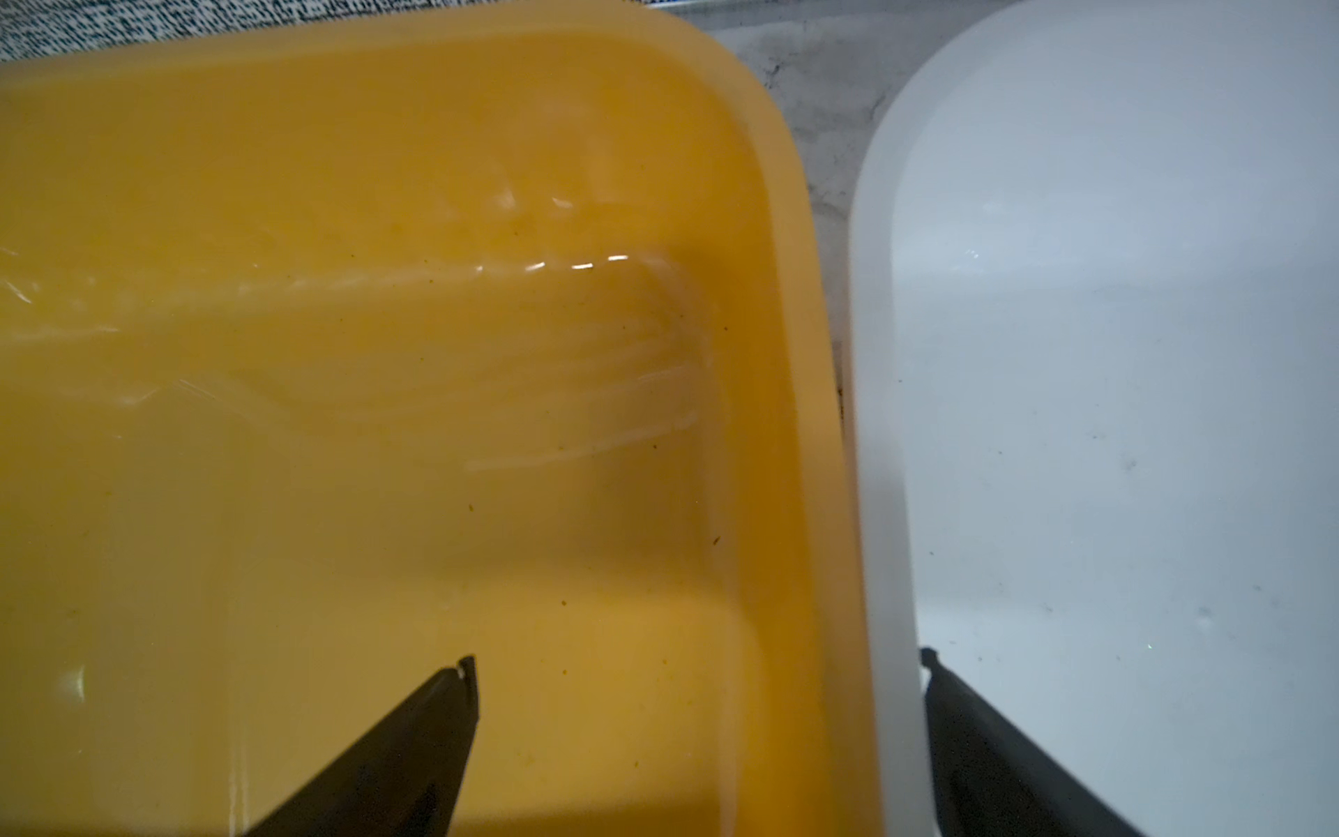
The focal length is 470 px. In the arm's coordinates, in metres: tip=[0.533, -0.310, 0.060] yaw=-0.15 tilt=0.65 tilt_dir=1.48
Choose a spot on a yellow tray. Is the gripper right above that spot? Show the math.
Yellow tray: pixel (420, 396)
Spot straight below the gripper: (690, 637)
Offset right in the picture ≈ -0.087 m
Offset up in the picture ≈ 0.069 m
Picture right, in the arm's axes = (cos(yaw), sin(yaw)) = (cos(-0.15), sin(-0.15)) = (0.989, -0.149)
Picture up, in the arm's axes = (-sin(yaw), cos(yaw)) = (0.149, 0.989)
Move = offset right * picture right + offset up * picture up = -0.087 * (0.989, -0.149) + 0.069 * (0.149, 0.989) = (-0.076, 0.081) m
Goal = tip + move = (0.533, -0.310) + (-0.076, 0.081) = (0.457, -0.229) m
Length of the move = sqrt((-0.076)^2 + 0.081^2) = 0.111 m
Lined up (within 0.02 m)? 0.111 >= 0.02, so no
